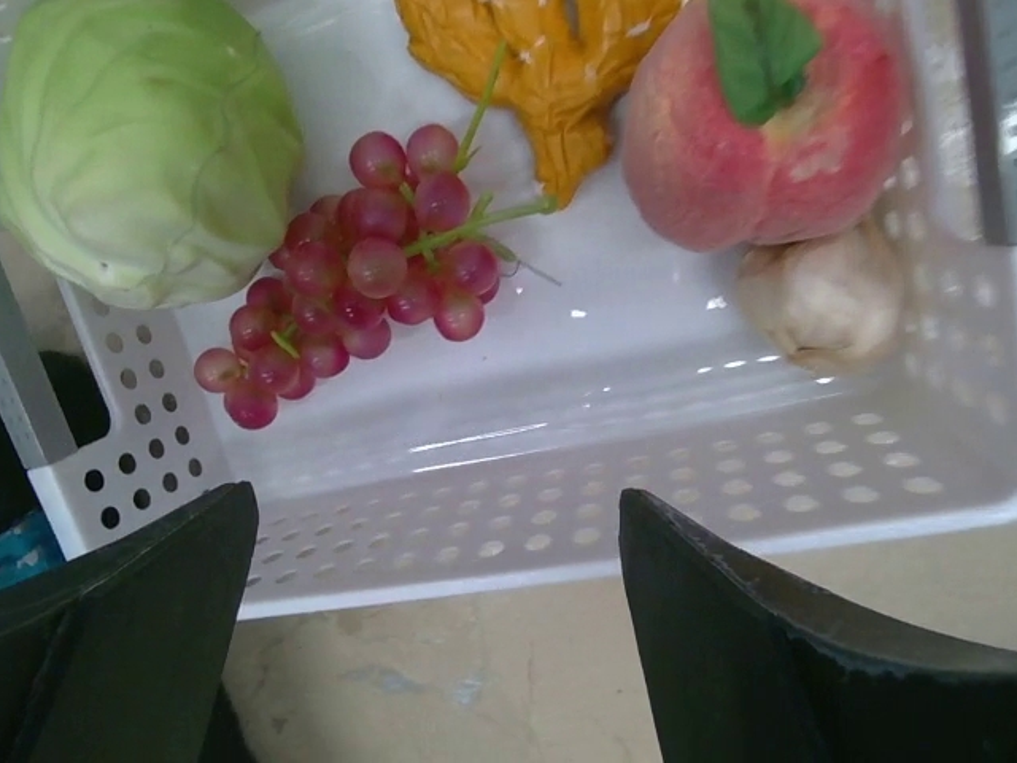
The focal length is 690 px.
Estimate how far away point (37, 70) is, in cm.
17.8
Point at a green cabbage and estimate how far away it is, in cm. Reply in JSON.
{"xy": [150, 131], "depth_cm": 17.6}
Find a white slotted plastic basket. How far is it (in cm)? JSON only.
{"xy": [439, 472], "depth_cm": 28.5}
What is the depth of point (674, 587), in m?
0.108
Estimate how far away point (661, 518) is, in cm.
11.8
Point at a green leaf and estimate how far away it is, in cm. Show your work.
Position in the image: (766, 38)
Edges: (715, 62), (808, 62)
Span in pixels = 808 - 715 = 93 px
Actual span ≈ 2.0 cm
Depth = focal length × actual span / span in pixels = 690 × 2.0 / 93 = 14.8 cm
